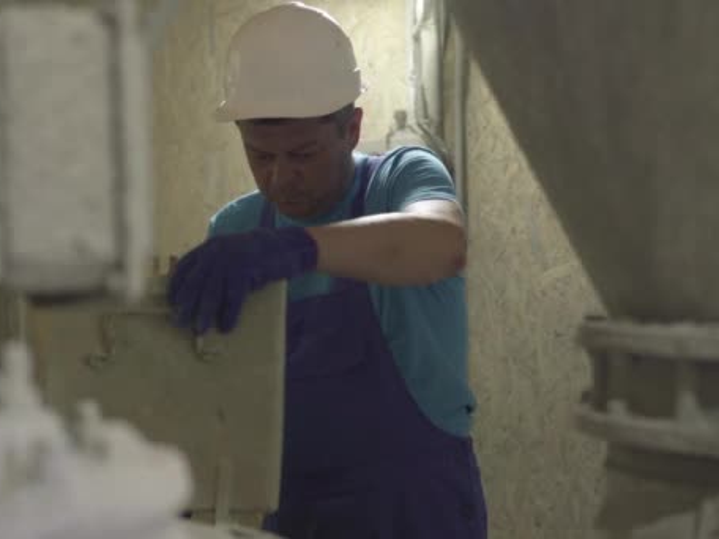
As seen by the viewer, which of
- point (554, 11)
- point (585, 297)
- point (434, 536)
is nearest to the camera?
point (554, 11)

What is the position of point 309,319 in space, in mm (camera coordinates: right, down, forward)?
(-87, 87, 1748)

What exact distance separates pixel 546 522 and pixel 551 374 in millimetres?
397

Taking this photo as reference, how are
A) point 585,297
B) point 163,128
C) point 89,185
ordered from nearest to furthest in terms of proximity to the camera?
point 89,185, point 585,297, point 163,128

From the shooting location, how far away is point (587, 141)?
115 centimetres

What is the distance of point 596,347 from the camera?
1184 millimetres

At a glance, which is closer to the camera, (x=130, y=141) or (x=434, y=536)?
(x=130, y=141)

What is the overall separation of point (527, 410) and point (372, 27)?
1.18 meters

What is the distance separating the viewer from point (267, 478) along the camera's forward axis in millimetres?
1382

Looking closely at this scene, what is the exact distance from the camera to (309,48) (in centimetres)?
177

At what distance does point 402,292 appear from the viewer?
1710 mm

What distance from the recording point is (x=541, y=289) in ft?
8.46

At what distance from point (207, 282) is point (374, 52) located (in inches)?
68.4

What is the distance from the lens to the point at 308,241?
55.2 inches

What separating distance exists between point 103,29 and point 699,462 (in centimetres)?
78

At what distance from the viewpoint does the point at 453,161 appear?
109 inches

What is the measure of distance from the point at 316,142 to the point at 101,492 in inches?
47.2

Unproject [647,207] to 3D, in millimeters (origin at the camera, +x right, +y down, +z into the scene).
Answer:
(320, -69, 1116)

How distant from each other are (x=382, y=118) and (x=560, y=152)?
5.72 ft

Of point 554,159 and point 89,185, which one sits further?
point 554,159

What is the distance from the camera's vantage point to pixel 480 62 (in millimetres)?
1294

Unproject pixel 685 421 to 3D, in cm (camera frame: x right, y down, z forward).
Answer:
(34, 16, 106)

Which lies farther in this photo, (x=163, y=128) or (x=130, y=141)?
(x=163, y=128)
